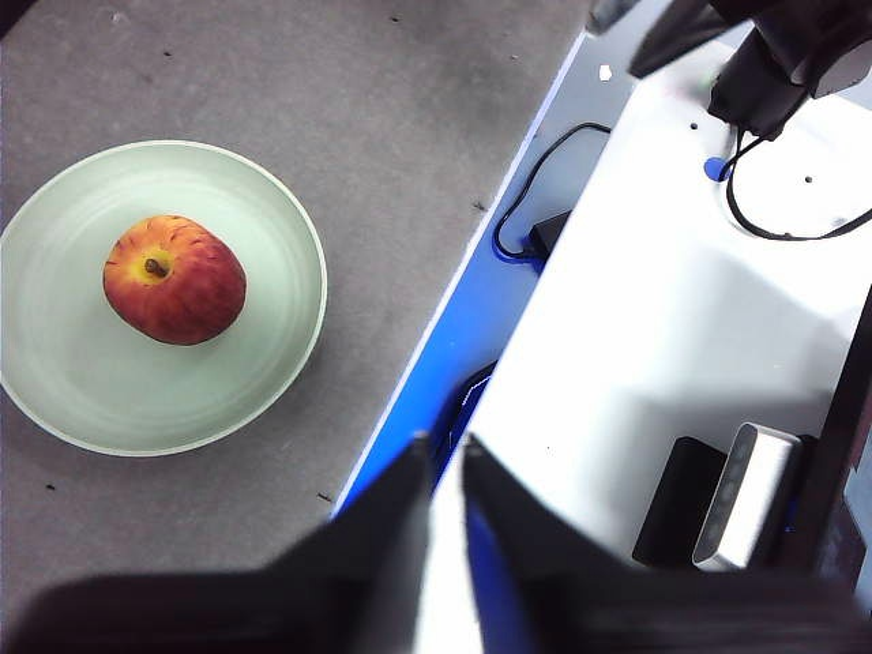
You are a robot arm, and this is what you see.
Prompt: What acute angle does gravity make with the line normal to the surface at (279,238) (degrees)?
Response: about 19 degrees

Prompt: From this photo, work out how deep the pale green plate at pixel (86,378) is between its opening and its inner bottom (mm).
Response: about 20 millimeters

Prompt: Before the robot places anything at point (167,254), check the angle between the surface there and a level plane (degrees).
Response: about 14 degrees

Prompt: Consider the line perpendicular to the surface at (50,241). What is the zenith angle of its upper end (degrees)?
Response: about 28 degrees

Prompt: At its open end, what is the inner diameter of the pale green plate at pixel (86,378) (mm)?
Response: about 177 millimeters

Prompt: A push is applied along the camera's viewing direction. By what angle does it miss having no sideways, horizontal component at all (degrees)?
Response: about 15 degrees

